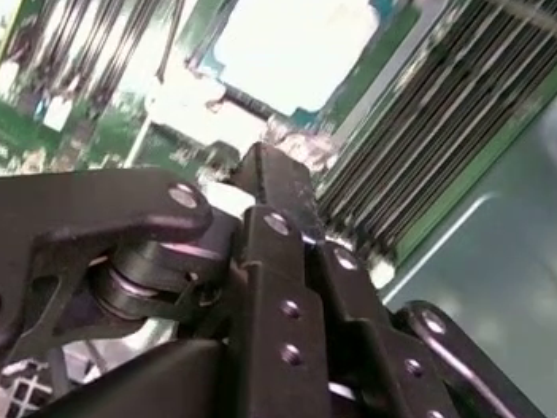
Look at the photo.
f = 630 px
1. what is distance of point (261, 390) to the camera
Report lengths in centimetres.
About 7.6 centimeters.
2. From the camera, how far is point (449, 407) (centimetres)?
About 9.4 centimeters.
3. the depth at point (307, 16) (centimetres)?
About 20.6 centimeters.
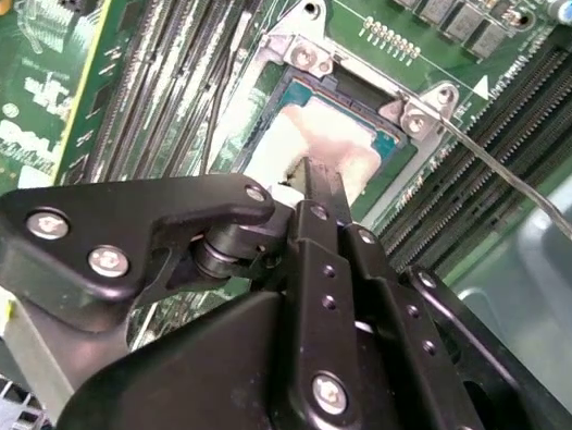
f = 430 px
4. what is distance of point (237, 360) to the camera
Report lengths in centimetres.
About 7.2 centimeters.
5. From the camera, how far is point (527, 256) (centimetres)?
About 17.6 centimeters.
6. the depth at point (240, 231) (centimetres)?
About 11.0 centimeters.
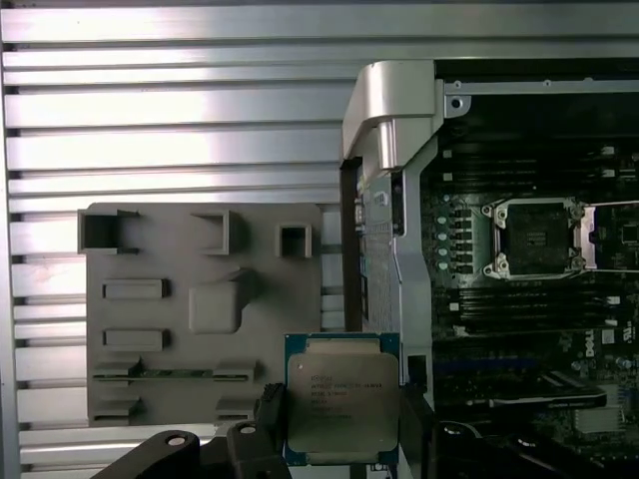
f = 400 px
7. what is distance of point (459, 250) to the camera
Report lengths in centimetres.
About 36.4 centimeters.
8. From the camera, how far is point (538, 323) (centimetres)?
About 36.5 centimeters.
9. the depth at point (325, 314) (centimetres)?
About 38.0 centimeters.
